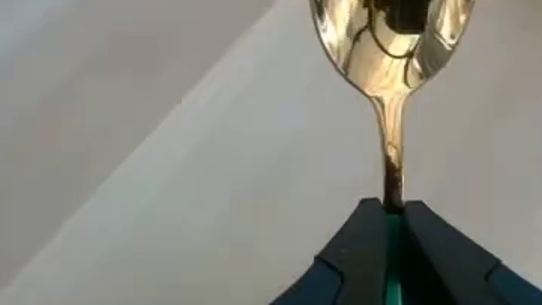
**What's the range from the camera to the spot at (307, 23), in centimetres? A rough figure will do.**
roughly 18 centimetres

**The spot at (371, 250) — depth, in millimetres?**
roughly 78 millimetres

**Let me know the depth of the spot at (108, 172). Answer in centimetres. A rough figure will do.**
roughly 15 centimetres

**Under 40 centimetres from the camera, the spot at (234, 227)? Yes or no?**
yes

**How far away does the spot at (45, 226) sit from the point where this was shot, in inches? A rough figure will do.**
roughly 6 inches

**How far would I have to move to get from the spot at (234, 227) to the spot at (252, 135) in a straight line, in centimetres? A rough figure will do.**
roughly 3 centimetres

